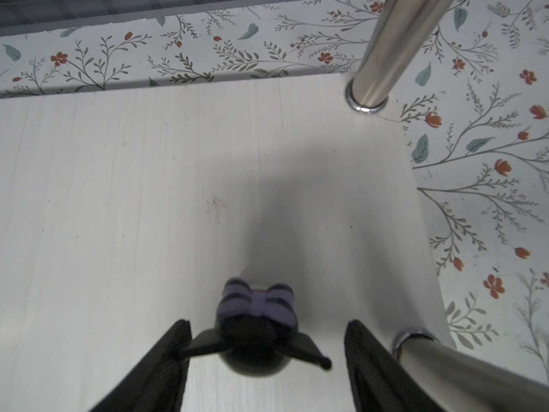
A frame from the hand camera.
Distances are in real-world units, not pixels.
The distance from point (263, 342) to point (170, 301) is 75 millimeters.
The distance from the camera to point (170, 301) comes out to 134 millimeters.
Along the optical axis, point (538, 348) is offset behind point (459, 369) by 99 millimeters.
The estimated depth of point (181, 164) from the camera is 154 millimeters.
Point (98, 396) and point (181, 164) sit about 129 millimeters from each other.
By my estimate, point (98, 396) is 123 millimeters from the camera.
